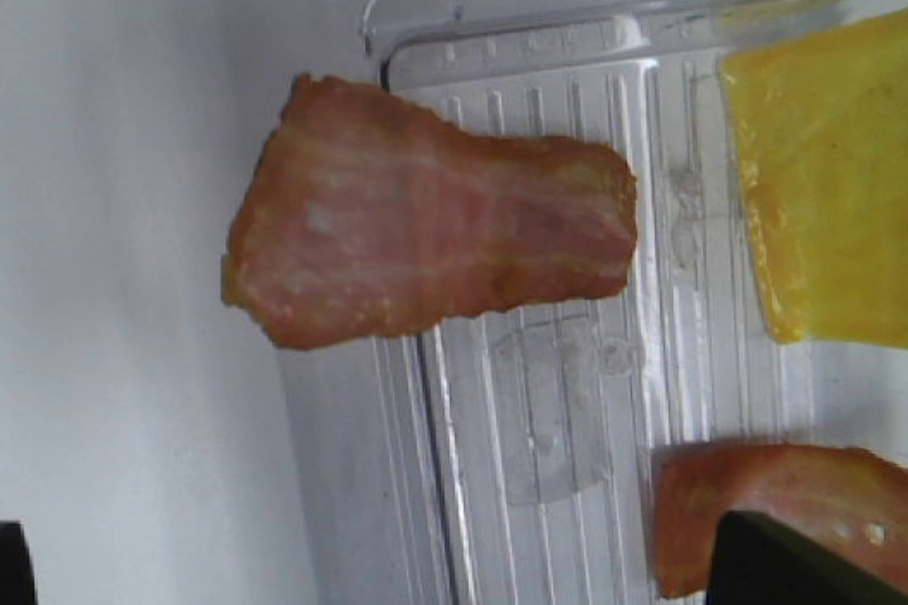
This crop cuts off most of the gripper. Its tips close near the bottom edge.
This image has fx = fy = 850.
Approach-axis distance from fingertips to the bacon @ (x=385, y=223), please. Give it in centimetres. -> Approximately 6.1 cm
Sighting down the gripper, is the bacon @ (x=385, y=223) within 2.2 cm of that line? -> No
